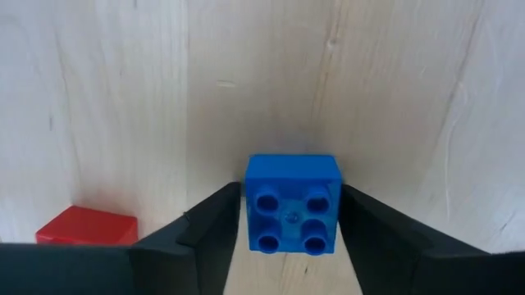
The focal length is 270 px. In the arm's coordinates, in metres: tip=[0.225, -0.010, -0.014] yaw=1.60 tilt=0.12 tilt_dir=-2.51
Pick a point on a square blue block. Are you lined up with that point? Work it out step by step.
Square blue block: at (291, 206)
Spot straight below the gripper: (289, 196)
Offset right in the picture ≈ 0.000 m
Offset up in the picture ≈ 0.006 m, ignoring height (the point only appears below the landing spot because of the viewpoint)
Picture right, in the arm's axes = (cos(yaw), sin(yaw)) = (cos(1.60), sin(1.60)) = (-0.029, 1.000)
Picture up, in the arm's axes = (-sin(yaw), cos(yaw)) = (-1.000, -0.029)
Move = offset right · picture right + offset up · picture up = 0.000 · (-0.029, 1.000) + 0.006 · (-1.000, -0.029) = (-0.006, 0.000) m
New position = tip + move = (0.225, -0.010) + (-0.006, 0.000) = (0.219, -0.010) m
Length of the move = √((-0.006)² + 0.000²) = 0.006 m
Lined up (within 0.02 m)? 0.006 < 0.02, so yes
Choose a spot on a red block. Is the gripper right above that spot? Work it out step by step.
Red block: at (86, 225)
Spot straight below the gripper: (289, 196)
Offset right in the picture ≈ -0.085 m
Offset up in the picture ≈ -0.012 m
Picture right, in the arm's axes = (cos(yaw), sin(yaw)) = (cos(1.60), sin(1.60)) = (-0.029, 1.000)
Picture up, in the arm's axes = (-sin(yaw), cos(yaw)) = (-1.000, -0.029)
Move = offset right · picture right + offset up · picture up = -0.085 · (-0.029, 1.000) + (-0.012) · (-1.000, -0.029) = (0.014, -0.085) m
New position = tip + move = (0.225, -0.010) + (0.014, -0.085) = (0.239, -0.095) m
Length of the move = √(0.014² + (-0.085)²) = 0.086 m
Lined up (within 0.02 m)? 0.086 ≥ 0.02, so no
